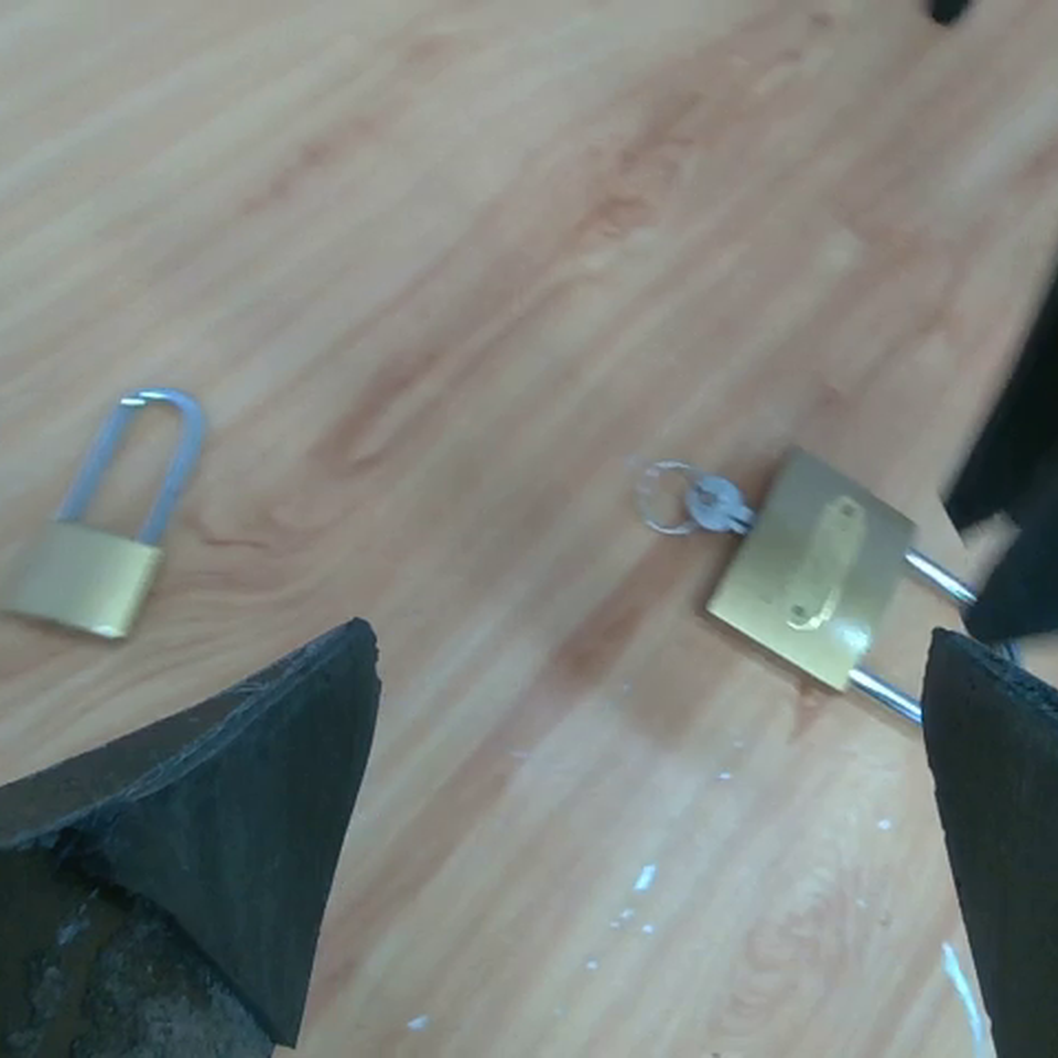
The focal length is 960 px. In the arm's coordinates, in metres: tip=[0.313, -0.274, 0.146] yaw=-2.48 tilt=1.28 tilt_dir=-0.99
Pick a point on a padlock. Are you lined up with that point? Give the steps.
Padlock: pixel (87, 574)
Where the gripper would land if lowered vertically: (531, 769)
Error right in the picture ≈ -0.118 m
Error up in the picture ≈ 0.042 m
Picture right, in the arm's axes = (cos(yaw), sin(yaw)) = (cos(-2.48), sin(-2.48)) = (-0.789, -0.614)
Picture up, in the arm's axes = (-sin(yaw), cos(yaw)) = (0.614, -0.789)
Move = error right × picture right + error up × picture up = -0.118 × (-0.789, -0.614) + 0.042 × (0.614, -0.789) = (0.119, 0.039) m
Target = tip + move = (0.313, -0.274) + (0.119, 0.039) = (0.432, -0.235) m
Length of the move = √(0.119² + 0.039²) = 0.125 m
Lined up (within 0.02 m)? 0.125 ≥ 0.02, so no
